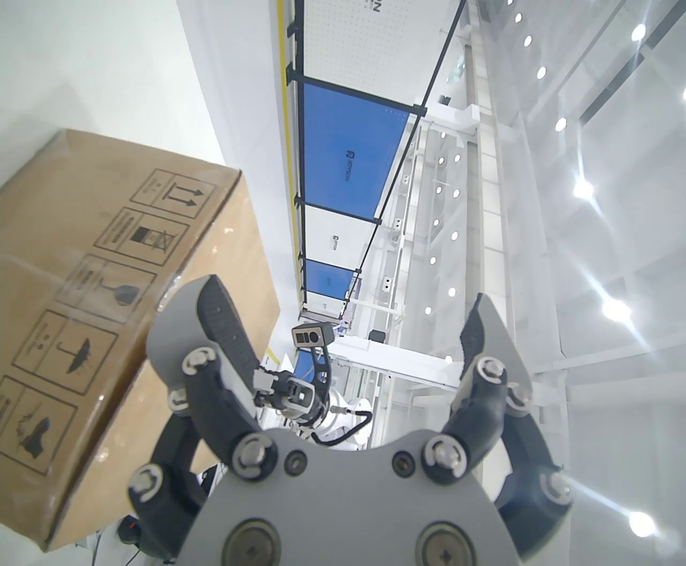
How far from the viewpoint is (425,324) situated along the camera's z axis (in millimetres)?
7686

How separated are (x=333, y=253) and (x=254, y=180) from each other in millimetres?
2283

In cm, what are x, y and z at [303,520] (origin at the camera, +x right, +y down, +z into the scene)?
(-1.0, 5.0, 5.1)

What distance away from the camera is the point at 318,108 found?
226.2 centimetres

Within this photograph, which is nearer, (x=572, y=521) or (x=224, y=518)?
(x=224, y=518)

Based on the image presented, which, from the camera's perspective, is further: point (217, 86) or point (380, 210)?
point (380, 210)

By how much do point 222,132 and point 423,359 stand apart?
6177mm

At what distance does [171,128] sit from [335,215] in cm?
323.9

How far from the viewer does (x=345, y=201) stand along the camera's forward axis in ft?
10.474

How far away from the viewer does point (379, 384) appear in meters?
7.071

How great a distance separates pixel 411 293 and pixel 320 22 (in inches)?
269.63

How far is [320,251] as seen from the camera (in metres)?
4.258

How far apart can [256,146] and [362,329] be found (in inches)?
229.72

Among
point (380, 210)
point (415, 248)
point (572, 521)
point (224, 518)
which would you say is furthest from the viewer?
point (415, 248)

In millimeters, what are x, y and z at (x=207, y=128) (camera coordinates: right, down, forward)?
(-215, -232, 372)

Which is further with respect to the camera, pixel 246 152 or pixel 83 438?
pixel 246 152

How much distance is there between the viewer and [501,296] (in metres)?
6.153

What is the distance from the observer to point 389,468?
0.060 meters

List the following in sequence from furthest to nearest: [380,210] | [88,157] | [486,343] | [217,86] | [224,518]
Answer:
[380,210], [217,86], [88,157], [486,343], [224,518]

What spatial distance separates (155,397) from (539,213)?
734.3 centimetres

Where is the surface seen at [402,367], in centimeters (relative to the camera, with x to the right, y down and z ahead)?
(127.4, 206.8, 625.2)

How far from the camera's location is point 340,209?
335.0cm

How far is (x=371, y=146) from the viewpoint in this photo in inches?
97.46
